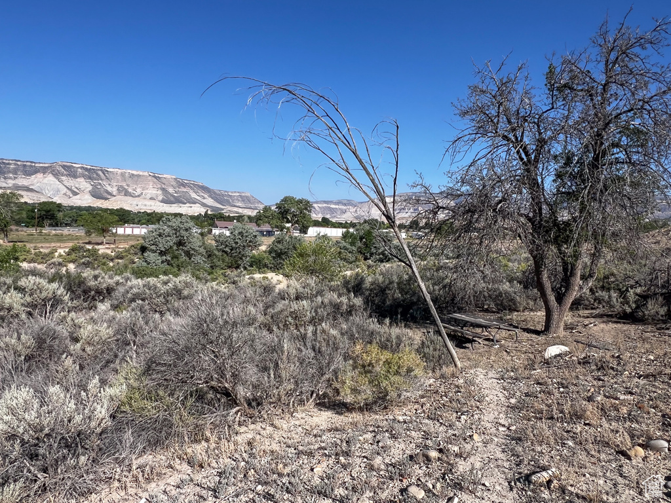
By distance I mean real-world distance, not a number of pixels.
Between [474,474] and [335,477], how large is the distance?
1.04 metres

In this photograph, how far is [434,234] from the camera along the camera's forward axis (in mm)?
6625

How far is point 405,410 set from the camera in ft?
13.5

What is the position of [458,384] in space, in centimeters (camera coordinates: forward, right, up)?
(468, 152, -164)

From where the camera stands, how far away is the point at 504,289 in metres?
9.20

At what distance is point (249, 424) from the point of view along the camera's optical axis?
399 centimetres

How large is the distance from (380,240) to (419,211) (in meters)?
1.81

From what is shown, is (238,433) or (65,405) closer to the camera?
(65,405)

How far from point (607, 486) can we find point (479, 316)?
20.1 ft

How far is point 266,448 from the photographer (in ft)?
11.3

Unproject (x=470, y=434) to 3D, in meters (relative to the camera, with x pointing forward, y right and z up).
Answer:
(3.45, 1.23, -1.67)

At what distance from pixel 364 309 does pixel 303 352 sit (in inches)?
145

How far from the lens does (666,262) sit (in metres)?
6.86

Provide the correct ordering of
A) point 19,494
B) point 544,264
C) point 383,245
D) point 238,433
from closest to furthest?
point 19,494 < point 238,433 < point 383,245 < point 544,264

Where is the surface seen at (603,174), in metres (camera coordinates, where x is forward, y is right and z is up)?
(5.34, 3.78, 1.09)

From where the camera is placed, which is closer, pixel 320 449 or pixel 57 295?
pixel 320 449

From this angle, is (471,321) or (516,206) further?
(471,321)

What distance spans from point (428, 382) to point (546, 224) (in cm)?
331

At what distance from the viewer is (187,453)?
11.2 feet

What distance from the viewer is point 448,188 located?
6203 mm

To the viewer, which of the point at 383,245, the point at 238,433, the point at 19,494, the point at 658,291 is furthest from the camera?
the point at 658,291

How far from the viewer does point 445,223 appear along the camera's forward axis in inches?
249

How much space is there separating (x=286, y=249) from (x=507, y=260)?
63.2 ft
